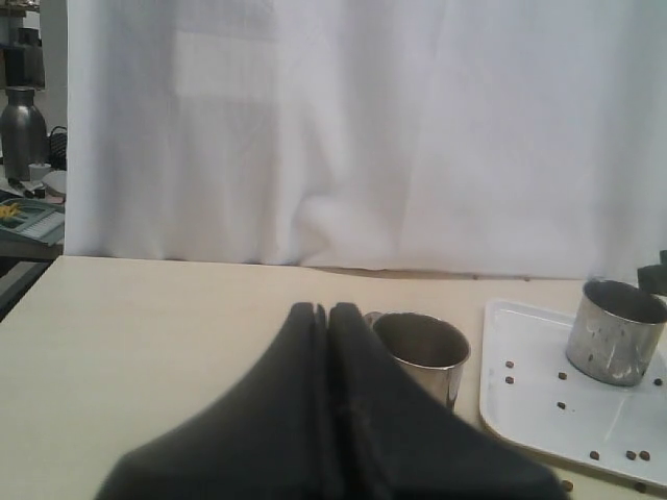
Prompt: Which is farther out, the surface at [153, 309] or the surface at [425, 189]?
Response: surface at [425, 189]

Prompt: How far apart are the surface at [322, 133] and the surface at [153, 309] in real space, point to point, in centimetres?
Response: 28.6

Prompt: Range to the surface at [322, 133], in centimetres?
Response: 63.6

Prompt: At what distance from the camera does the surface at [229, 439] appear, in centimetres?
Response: 6.2

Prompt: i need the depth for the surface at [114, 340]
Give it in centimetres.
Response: 51.4

